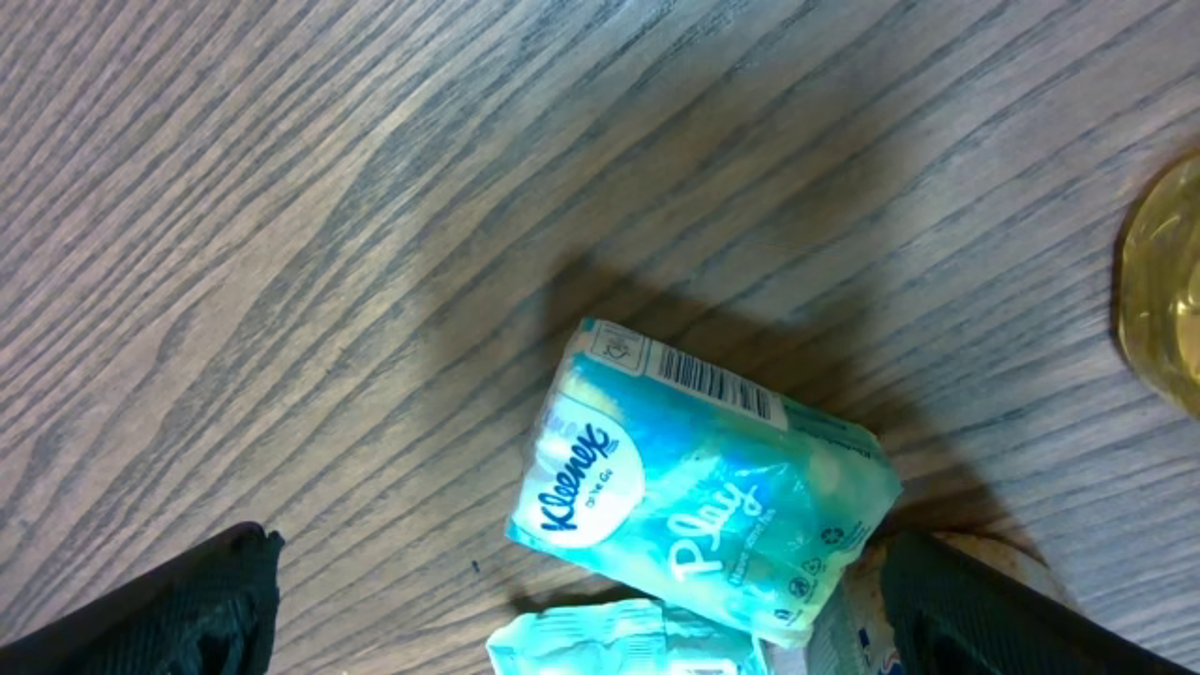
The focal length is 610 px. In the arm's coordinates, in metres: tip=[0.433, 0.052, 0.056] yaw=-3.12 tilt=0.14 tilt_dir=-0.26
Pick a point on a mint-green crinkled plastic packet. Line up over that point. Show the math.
Mint-green crinkled plastic packet: pixel (705, 490)
Where the gripper would land: (616, 440)
Gap right in the image: about 0.019 m
Gap up in the image: about -0.010 m
Image right, in the arm's axes = (cos(yaw), sin(yaw)) = (cos(-3.12), sin(-3.12)) = (-1.000, -0.022)
Image up, in the arm's axes = (-sin(yaw), cos(yaw)) = (0.022, -1.000)
Move = gap right * image right + gap up * image up = 0.019 * (-1.000, -0.022) + (-0.010) * (0.022, -1.000) = (-0.019, 0.010) m
Target = tip + move = (0.433, 0.052) + (-0.019, 0.010) = (0.414, 0.062) m
Distance to move = sqrt((-0.019)^2 + 0.010^2) = 0.021 m
Already lined up (within 0.02 m)? 0.021 >= 0.02, so no
